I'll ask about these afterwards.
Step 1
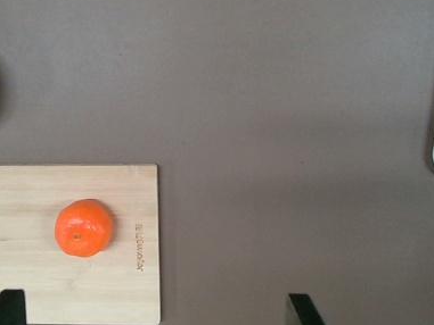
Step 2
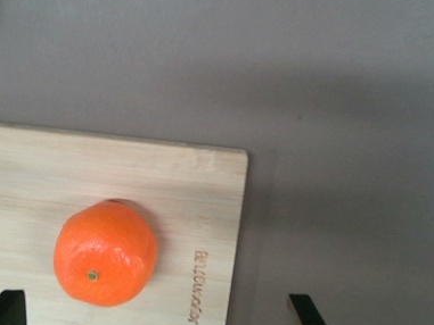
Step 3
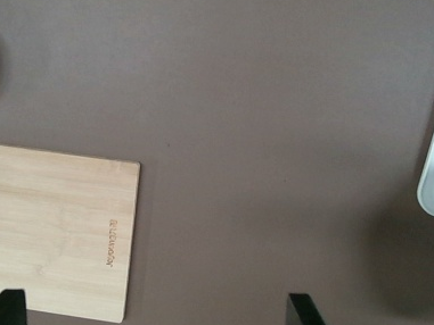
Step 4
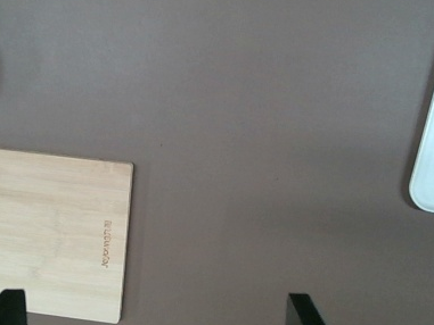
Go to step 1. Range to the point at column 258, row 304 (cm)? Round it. 66
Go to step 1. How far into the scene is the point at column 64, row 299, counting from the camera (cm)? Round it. 63
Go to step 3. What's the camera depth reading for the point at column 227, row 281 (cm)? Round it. 64
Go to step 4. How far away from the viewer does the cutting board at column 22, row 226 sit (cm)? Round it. 61
